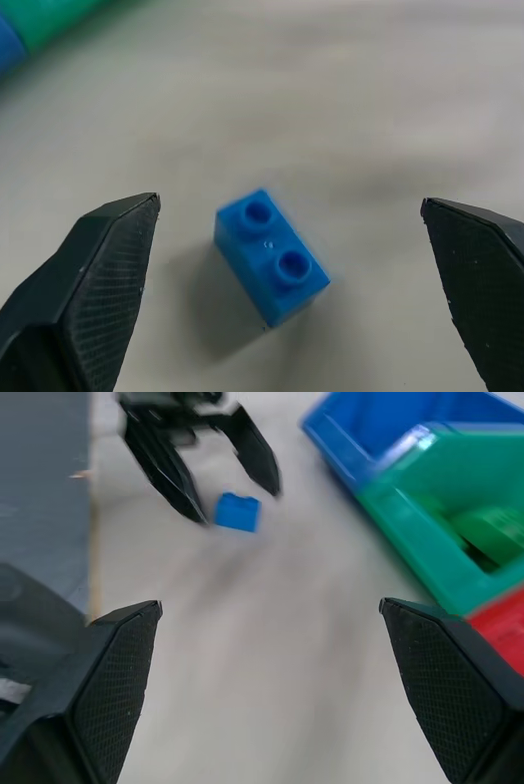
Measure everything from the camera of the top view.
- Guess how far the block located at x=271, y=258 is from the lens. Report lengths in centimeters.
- Approx. 11.1 centimeters.
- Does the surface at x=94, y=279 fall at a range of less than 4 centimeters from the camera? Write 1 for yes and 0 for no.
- 0
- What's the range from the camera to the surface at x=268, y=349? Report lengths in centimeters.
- Approx. 11.7 centimeters.
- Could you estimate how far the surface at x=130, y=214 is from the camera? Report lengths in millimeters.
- Approx. 81 millimeters.
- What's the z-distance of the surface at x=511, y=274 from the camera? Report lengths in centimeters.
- Approx. 6.7 centimeters.
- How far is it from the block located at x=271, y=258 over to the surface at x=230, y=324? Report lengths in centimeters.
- Approx. 2.6 centimeters.
